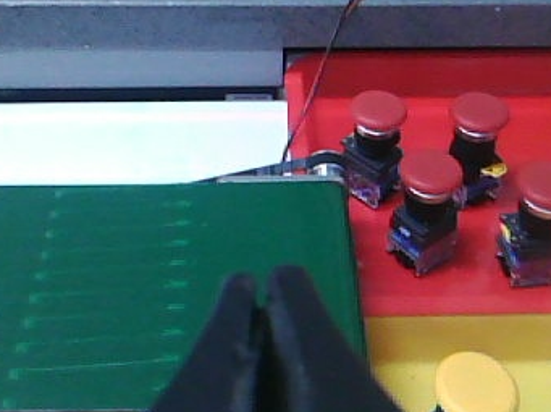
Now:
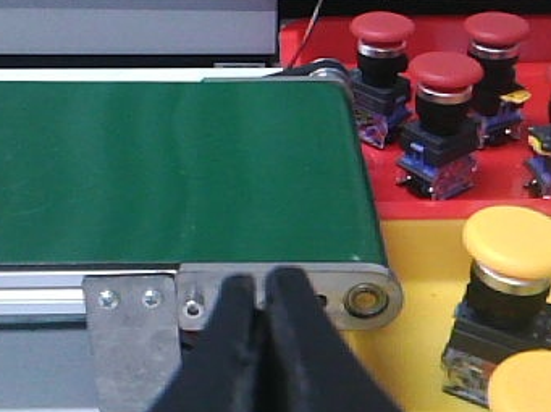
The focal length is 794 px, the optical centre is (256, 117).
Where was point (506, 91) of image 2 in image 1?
[486, 164]
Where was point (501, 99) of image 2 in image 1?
[481, 172]
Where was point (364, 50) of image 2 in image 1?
[361, 131]
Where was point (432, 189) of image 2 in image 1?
[416, 265]
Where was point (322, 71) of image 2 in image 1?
[323, 168]
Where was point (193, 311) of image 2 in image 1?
out of view
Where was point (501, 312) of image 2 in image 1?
out of view
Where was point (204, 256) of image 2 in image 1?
hidden
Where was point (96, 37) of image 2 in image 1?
[117, 73]
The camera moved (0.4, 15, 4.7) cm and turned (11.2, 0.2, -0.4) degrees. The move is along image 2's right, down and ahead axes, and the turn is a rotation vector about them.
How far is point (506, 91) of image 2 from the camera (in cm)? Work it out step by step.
Match in image 1: (486, 164)
Lens distortion: small
With the camera's turn undone = (486, 164) rotated by (-11.2, -0.2, 0.4) degrees = (489, 325)
Shift in y = 325 - 91 = 234 px
Pixels from centre = 325 - 117 = 208 px
Depth = (focal length × move down - pixels from centre × move ahead) / shift = (794 × 15 - 208 × 4.7) / 234 = (11910 - 977.6) / 234 = 10932.4 / 234 = 46.7 cm
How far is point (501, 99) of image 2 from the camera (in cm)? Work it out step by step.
Match in image 1: (481, 172)
Lens distortion: small
With the camera's turn undone = (481, 172) rotated by (-11.2, -0.2, 0.4) degrees = (485, 334)
Shift in y = 334 - 99 = 235 px
Pixels from centre = 334 - 117 = 217 px
Depth = (focal length × move down - pixels from centre × move ahead) / shift = (794 × 15 - 217 × 4.7) / 235 = (11910 - 1019.9) / 235 = 10890.1 / 235 = 46.3 cm
